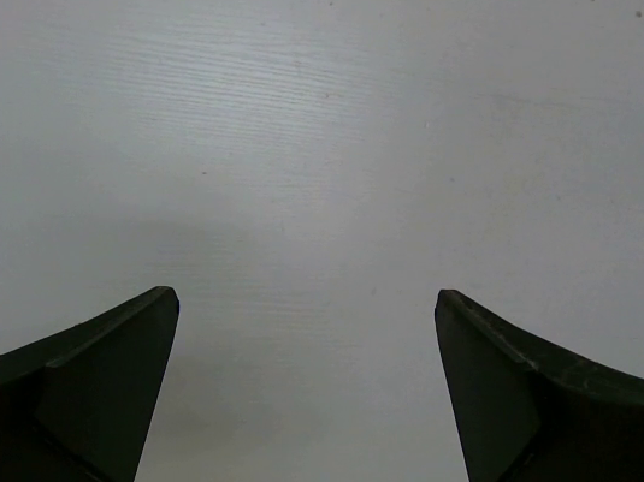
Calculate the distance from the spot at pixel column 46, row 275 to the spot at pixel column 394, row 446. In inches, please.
approx 12.9 inches

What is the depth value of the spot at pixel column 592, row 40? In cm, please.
Around 44.5 centimeters.

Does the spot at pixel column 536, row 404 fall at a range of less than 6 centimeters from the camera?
No

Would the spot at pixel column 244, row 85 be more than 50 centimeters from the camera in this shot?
No

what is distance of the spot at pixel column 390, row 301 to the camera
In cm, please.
Around 41.5 centimeters.

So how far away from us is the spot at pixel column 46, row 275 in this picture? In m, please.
Around 0.343 meters.

